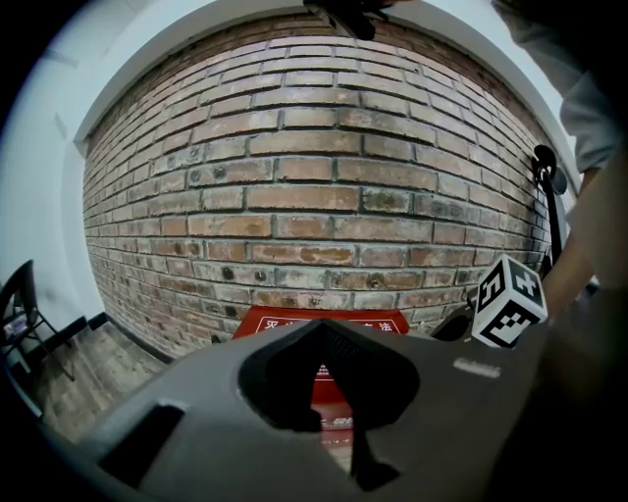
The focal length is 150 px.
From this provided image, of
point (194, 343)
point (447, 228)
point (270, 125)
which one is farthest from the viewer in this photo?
point (194, 343)

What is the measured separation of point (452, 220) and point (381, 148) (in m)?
0.248

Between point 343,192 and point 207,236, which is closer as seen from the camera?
point 343,192

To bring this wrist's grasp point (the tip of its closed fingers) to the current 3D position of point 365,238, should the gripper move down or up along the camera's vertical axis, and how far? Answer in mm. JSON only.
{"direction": "up", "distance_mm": 76}

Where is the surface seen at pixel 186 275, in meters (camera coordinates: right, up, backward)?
(-0.374, -0.074, -0.341)

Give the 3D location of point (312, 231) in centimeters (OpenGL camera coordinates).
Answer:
(-1.0, 3.6, -30.6)

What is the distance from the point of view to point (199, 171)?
278 millimetres

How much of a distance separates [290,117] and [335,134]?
10.4 centimetres

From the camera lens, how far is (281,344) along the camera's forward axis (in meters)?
0.068

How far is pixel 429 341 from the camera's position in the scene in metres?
0.062

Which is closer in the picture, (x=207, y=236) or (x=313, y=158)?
(x=313, y=158)

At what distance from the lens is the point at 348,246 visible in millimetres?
312

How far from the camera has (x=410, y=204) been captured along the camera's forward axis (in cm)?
28.7

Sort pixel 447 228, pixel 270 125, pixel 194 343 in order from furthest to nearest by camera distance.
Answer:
1. pixel 194 343
2. pixel 447 228
3. pixel 270 125

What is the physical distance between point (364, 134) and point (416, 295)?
15.90 inches

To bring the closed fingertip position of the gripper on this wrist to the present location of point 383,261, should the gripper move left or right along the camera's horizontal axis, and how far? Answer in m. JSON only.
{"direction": "right", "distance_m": 0.140}

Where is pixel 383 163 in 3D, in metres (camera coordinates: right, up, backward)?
(0.137, 0.181, -0.270)

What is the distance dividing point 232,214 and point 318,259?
8.62 inches

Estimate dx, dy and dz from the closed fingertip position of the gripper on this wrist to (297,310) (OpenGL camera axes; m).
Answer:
(-0.053, -0.086, -0.211)

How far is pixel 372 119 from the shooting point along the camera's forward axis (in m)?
0.248

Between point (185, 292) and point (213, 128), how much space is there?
461 millimetres

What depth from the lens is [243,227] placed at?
0.307 m

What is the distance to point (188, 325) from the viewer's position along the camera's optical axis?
38.9 centimetres

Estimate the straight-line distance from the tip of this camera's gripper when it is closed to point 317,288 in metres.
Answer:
0.229

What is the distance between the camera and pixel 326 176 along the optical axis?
11.06 inches

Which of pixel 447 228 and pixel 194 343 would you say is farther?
pixel 194 343

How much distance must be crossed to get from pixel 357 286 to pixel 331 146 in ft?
1.022
